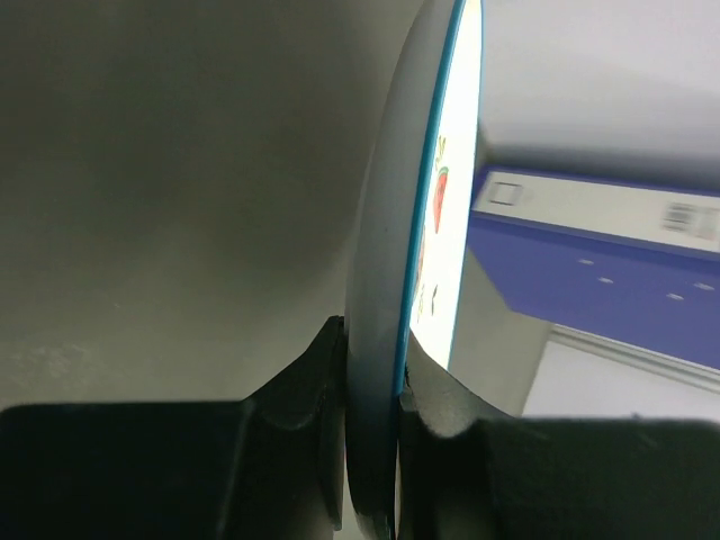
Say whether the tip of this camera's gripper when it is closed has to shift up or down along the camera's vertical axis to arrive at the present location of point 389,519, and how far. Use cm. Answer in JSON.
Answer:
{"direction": "down", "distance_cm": 3.1}

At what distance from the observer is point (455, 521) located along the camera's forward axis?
4.9 cm

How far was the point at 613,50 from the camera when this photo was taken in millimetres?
285

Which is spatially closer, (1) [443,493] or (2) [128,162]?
(1) [443,493]

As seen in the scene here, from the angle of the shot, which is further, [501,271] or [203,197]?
[501,271]

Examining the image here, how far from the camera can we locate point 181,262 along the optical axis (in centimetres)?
19.8

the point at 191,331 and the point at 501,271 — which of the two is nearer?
the point at 191,331

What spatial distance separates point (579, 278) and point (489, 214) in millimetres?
105

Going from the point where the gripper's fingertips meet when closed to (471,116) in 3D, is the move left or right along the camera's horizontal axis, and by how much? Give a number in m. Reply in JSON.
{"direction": "right", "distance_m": 0.052}

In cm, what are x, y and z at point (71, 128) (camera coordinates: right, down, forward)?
(-10.2, -4.9, 15.1)

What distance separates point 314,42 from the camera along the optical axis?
228mm

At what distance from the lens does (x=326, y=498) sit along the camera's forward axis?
8.7cm

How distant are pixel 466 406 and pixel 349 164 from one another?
0.22 meters

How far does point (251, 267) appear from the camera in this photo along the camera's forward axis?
23.1cm

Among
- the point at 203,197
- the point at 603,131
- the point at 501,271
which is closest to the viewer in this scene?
the point at 203,197

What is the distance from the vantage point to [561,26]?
0.936 feet

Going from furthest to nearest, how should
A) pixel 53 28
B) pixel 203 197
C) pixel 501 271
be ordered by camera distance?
pixel 501 271 > pixel 203 197 > pixel 53 28

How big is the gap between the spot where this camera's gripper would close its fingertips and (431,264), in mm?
97

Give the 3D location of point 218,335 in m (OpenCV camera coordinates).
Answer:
(-0.075, 0.033, 0.225)

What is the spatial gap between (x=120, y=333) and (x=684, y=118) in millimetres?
380

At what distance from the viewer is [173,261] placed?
19.4cm

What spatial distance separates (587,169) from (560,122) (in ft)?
0.22

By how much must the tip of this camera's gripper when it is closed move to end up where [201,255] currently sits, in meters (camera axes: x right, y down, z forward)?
(-0.078, -0.026, 0.056)

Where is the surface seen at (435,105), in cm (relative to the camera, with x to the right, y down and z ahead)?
(1.4, -3.4, 9.0)

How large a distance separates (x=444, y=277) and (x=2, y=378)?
0.667 ft

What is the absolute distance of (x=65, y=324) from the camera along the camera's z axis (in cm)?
16.5

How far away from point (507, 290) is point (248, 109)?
0.42 m
